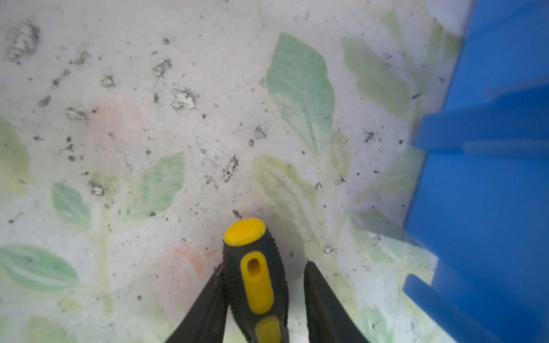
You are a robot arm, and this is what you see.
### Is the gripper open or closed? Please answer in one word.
Open

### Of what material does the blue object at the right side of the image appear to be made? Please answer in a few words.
Plastic

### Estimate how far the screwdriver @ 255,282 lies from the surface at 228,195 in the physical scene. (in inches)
1.5 in

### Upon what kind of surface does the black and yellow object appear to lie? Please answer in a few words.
A worn, leaf-patterned surface

